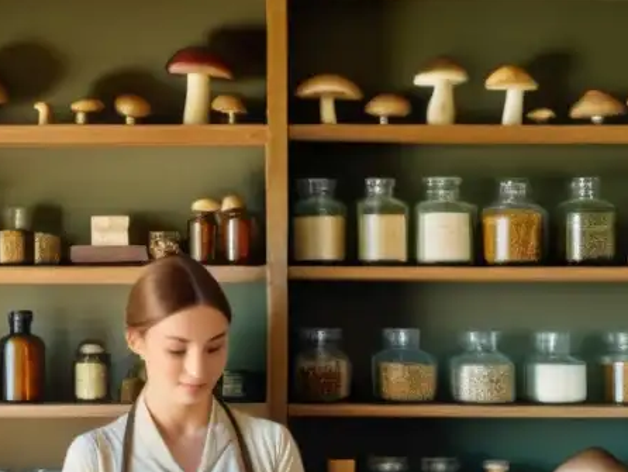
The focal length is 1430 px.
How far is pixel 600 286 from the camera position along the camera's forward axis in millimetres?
3814

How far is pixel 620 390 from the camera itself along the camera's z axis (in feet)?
11.8

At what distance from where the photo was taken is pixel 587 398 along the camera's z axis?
3.76m

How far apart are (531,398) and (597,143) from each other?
0.67 metres

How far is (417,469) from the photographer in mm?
3755

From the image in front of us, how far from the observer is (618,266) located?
11.8 feet

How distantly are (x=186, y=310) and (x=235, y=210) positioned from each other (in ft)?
2.93

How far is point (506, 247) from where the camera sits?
11.7 ft

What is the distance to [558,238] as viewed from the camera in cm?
381

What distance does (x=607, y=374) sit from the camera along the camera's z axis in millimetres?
3643

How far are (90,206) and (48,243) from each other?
23cm

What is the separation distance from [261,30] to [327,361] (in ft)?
2.93

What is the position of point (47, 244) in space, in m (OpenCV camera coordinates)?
(-0.67, 0.02, 3.56)

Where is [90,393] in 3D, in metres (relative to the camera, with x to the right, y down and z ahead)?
(-0.56, 0.39, 3.53)

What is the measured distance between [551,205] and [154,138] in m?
1.07

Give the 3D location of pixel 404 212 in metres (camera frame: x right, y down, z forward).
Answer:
(0.23, -0.06, 3.62)

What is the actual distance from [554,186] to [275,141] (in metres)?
0.79

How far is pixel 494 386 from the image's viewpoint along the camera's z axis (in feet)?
11.6
